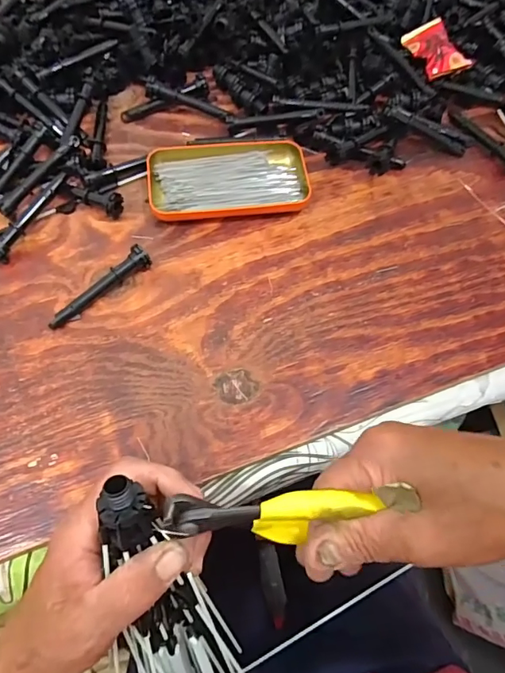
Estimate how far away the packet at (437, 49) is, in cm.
49.6
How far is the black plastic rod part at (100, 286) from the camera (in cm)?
37.7
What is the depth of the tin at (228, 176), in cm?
42.6
